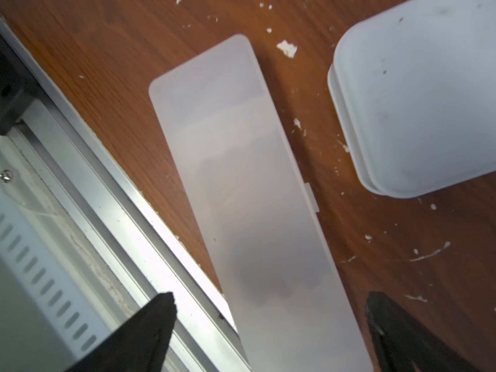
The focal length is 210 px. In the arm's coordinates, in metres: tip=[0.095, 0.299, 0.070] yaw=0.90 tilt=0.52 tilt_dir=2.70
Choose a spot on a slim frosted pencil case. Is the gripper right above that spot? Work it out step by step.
Slim frosted pencil case: pixel (244, 180)
Spot straight below the gripper: (268, 273)
Gap right in the image ≈ -0.016 m
Gap up in the image ≈ 0.056 m
Image right, in the arm's axes = (cos(yaw), sin(yaw)) = (cos(0.90), sin(0.90)) = (0.622, 0.783)
Image up, in the arm's axes = (-sin(yaw), cos(yaw)) = (-0.783, 0.622)
Move = gap right · image right + gap up · image up = -0.016 · (0.622, 0.783) + 0.056 · (-0.783, 0.622) = (-0.054, 0.022) m
New position = tip + move = (0.095, 0.299) + (-0.054, 0.022) = (0.041, 0.321) m
Distance to move = √((-0.054)² + 0.022²) = 0.058 m
Lined up (within 0.02 m)? 0.058 ≥ 0.02, so no
